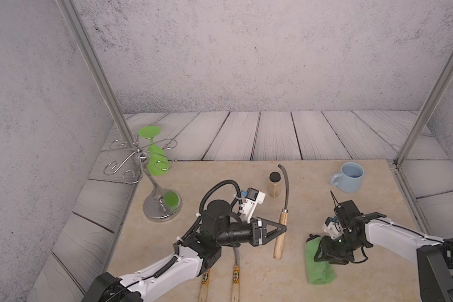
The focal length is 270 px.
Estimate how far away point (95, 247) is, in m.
0.928
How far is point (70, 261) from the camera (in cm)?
80.8
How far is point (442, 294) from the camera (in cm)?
45.8
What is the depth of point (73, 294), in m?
0.819
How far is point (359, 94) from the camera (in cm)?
103.1
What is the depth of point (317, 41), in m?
0.885
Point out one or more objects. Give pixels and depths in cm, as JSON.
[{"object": "small jar black lid", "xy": [274, 180], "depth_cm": 105.1}, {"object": "silver metal glass rack", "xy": [160, 204], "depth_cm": 107.0}]
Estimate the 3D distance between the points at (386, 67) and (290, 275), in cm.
77.9
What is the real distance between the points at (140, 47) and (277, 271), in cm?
86.2
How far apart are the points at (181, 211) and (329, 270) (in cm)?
58.7
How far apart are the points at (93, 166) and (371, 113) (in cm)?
104.8
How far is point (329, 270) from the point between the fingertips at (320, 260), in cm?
4.2
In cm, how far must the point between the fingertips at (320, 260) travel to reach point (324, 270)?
5.6
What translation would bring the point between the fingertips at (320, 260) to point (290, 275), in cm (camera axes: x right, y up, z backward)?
-9.8, -4.7, 0.1
